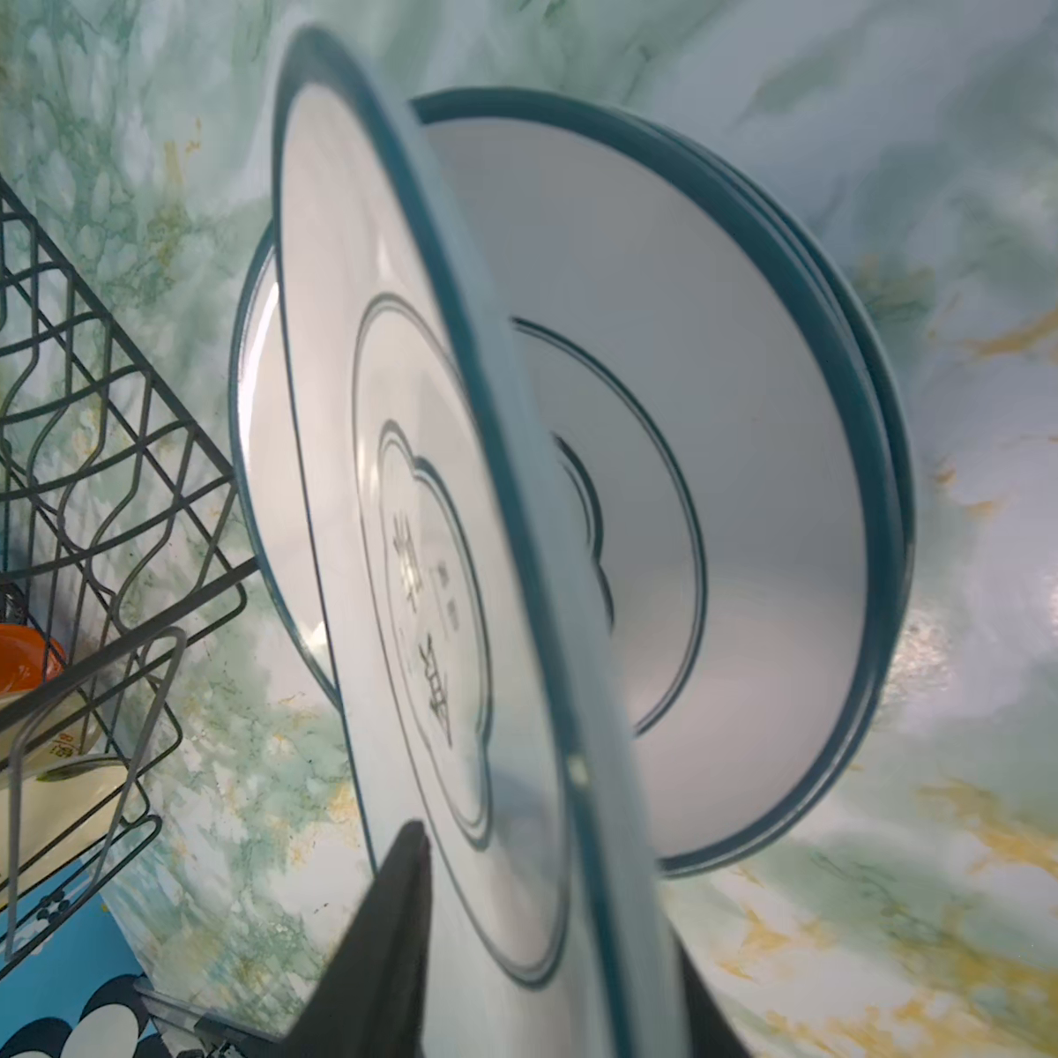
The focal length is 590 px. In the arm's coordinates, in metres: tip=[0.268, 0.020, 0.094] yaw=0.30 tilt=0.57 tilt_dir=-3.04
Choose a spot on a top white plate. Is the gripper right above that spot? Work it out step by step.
Top white plate: pixel (540, 883)
Going straight down, the gripper lands at: (625, 666)
Gap right in the image ≈ 0.012 m, after correcting for the viewing angle (in raw pixels, the point is left of the landing spot)
Gap up in the image ≈ 0.013 m, after correcting for the viewing angle (in raw pixels, the point is below the landing spot)
Image right, in the arm's axes = (cos(yaw), sin(yaw)) = (cos(0.30), sin(0.30)) = (0.955, 0.296)
Image up, in the arm's axes = (-sin(yaw), cos(yaw)) = (-0.296, 0.955)
Move = gap right × image right + gap up × image up = 0.012 × (0.955, 0.296) + 0.013 × (-0.296, 0.955) = (0.008, 0.016) m
Goal = tip + move = (0.268, 0.020) + (0.008, 0.016) = (0.276, 0.036) m
Distance to move = √(0.008² + 0.016²) = 0.018 m
Lined up (within 0.02 m)? 0.018 < 0.02, so yes
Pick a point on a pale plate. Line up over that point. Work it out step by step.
Pale plate: pixel (705, 361)
Going straight down, the gripper lands at: (625, 666)
Gap right in the image ≈ 0.012 m
Gap up in the image ≈ 0.067 m
Image right, in the arm's axes = (cos(yaw), sin(yaw)) = (cos(0.30), sin(0.30)) = (0.955, 0.296)
Image up, in the arm's axes = (-sin(yaw), cos(yaw)) = (-0.296, 0.955)
Move = gap right × image right + gap up × image up = 0.012 × (0.955, 0.296) + 0.067 × (-0.296, 0.955) = (-0.008, 0.068) m
Goal = tip + move = (0.268, 0.020) + (-0.008, 0.068) = (0.260, 0.088) m
Distance to move = √((-0.008)² + 0.068²) = 0.068 m
Lined up already (within 0.02 m)? 0.068 ≥ 0.02, so no
